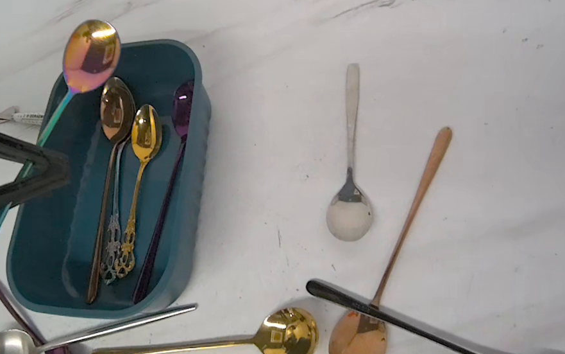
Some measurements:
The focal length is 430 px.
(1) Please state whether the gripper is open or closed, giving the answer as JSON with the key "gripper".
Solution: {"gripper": "closed"}
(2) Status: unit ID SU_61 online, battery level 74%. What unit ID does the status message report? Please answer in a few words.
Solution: Unit ID SU_61
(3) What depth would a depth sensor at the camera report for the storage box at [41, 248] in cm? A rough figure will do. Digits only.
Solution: 39
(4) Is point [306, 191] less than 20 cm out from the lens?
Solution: no
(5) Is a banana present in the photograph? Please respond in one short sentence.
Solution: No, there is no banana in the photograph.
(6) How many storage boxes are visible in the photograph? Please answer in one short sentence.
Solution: One storage box is visible.
